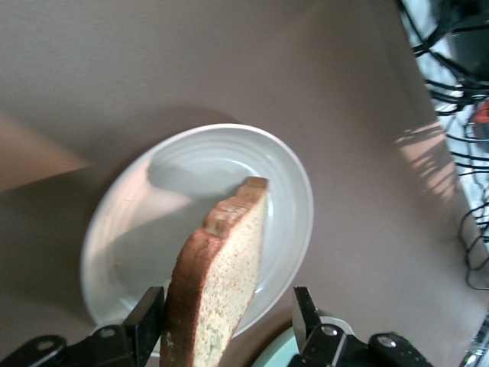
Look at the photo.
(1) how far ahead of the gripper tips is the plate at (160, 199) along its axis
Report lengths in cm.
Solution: approx. 6.3 centimeters
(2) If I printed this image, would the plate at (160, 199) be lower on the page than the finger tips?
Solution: no
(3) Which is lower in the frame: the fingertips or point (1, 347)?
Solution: point (1, 347)
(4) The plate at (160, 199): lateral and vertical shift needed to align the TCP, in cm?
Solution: left: 5.5 centimeters, up: 4.8 centimeters
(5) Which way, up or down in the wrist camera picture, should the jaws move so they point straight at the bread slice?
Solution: up
